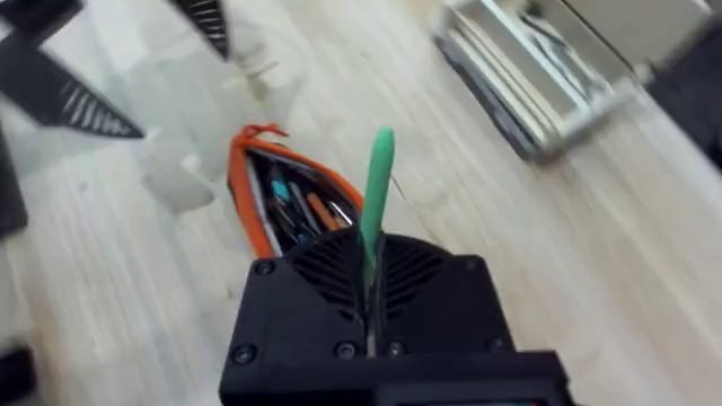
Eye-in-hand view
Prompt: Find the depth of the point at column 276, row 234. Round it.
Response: Estimated at 38 cm.

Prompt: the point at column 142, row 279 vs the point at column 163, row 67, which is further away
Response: That would be the point at column 163, row 67.

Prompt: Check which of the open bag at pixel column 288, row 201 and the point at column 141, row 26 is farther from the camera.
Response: It would be the point at column 141, row 26.

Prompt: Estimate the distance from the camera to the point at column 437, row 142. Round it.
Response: Its depth is about 48 cm.

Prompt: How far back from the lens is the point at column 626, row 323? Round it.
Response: About 41 cm.

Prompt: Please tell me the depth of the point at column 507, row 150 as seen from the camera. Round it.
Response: The camera is 47 cm from the point at column 507, row 150.

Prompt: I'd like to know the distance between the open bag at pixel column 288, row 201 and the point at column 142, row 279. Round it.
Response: Around 18 cm.

